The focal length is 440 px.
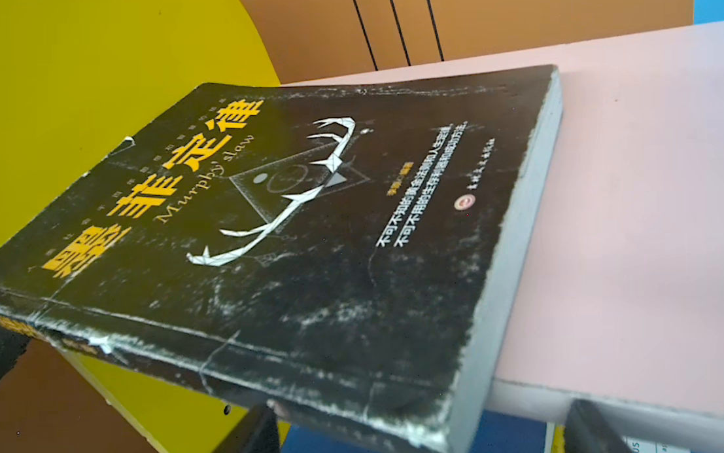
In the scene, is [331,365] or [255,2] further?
[255,2]

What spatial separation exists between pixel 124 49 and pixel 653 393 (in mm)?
267

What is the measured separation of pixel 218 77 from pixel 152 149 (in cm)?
8.9

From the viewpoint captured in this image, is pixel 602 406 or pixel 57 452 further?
pixel 57 452

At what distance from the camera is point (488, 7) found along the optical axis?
0.337 meters

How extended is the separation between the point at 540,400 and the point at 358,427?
39 millimetres

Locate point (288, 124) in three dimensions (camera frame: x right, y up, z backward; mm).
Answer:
(-31, 42, -193)

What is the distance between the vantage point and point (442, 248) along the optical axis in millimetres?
108

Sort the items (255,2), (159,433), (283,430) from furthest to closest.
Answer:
(255,2) > (283,430) > (159,433)

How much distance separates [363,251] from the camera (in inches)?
4.64

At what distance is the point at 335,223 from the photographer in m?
0.131

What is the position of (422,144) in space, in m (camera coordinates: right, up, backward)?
(0.021, 0.026, -0.147)

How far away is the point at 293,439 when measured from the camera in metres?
0.351

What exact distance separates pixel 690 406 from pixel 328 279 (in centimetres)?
8.1

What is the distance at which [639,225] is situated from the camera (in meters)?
0.112

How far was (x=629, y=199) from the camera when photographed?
0.394 feet

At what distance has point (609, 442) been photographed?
0.254 ft

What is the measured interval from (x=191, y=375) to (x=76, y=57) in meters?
0.182

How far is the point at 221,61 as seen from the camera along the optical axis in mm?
290

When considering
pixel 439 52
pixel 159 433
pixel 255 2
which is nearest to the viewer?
pixel 159 433

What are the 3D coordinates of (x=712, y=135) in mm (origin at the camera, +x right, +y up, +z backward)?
(112, 27, -124)

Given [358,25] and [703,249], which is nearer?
[703,249]

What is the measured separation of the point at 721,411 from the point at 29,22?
0.905 feet
